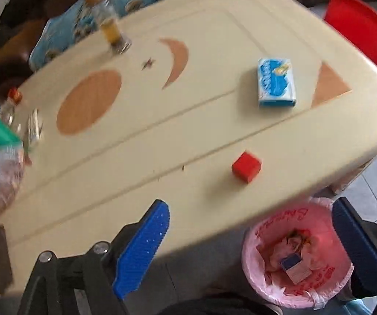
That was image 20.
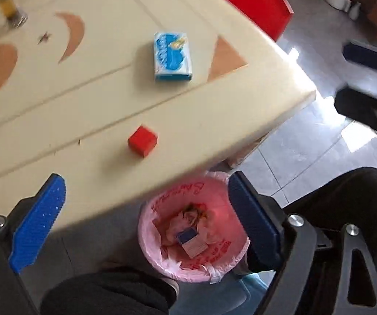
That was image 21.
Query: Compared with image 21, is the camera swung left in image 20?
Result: Yes.
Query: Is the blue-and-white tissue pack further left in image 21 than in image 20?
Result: Yes.
